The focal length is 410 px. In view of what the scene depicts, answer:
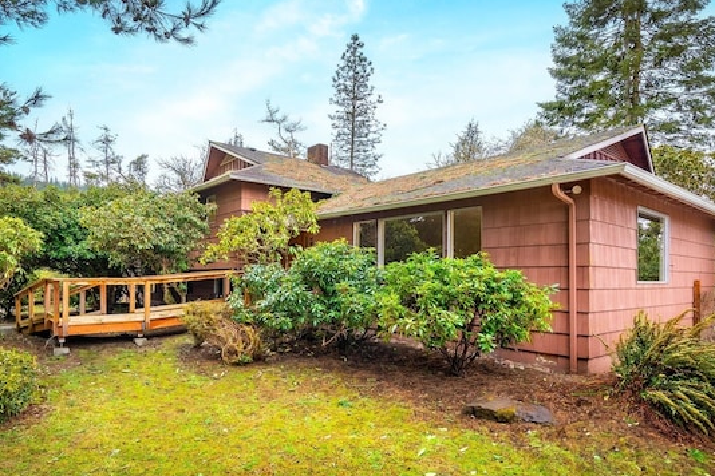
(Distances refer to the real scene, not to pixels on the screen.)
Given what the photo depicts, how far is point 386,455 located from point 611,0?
19.6 metres

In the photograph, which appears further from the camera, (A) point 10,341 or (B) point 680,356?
(A) point 10,341

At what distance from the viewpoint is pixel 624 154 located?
905 centimetres

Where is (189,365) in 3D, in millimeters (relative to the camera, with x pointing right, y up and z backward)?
(-2421, -1840, -5945)

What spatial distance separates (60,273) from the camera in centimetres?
1032

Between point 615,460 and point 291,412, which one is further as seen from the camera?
point 291,412

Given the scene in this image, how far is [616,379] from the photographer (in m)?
4.62

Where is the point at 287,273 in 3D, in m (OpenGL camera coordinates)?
(-1.15, -0.58, -6.72)

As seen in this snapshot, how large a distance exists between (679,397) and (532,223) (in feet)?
9.11

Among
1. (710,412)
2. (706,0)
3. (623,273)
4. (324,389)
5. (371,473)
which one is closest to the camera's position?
(371,473)

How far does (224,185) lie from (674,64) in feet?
55.4

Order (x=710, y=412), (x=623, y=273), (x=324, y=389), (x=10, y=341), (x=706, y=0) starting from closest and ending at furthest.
(x=710, y=412) < (x=324, y=389) < (x=623, y=273) < (x=10, y=341) < (x=706, y=0)

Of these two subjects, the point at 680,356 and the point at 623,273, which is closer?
the point at 680,356

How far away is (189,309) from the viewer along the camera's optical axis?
6718 mm

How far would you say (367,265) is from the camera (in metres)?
6.32

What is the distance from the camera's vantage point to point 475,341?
5.15 m

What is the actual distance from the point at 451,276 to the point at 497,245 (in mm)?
1747

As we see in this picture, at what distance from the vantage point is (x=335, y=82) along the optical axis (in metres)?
24.1

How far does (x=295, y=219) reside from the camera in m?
8.34

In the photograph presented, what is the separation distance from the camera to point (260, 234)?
783 cm

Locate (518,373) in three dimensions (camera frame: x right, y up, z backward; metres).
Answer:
(2.09, -1.76, -5.35)

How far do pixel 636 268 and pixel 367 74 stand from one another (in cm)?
2075

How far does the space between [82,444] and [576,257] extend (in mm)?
5681
